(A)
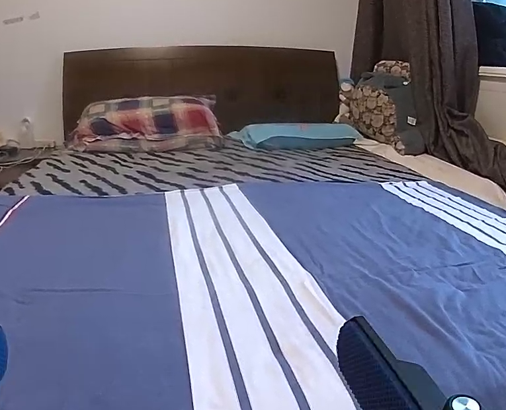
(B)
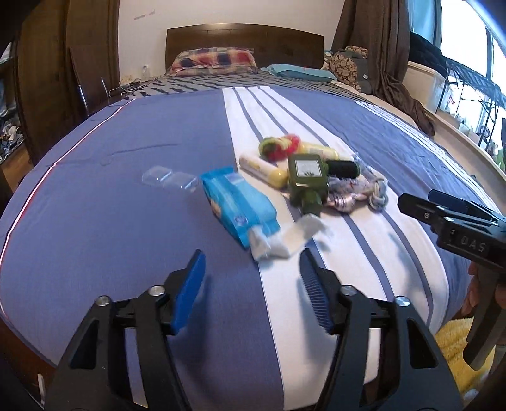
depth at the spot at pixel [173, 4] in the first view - 1.95 metres
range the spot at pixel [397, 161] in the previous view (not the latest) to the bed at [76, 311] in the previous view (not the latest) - 1.42 metres
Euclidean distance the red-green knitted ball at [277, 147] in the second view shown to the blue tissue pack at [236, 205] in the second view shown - 0.12 metres
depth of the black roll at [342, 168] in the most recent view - 0.22 metres
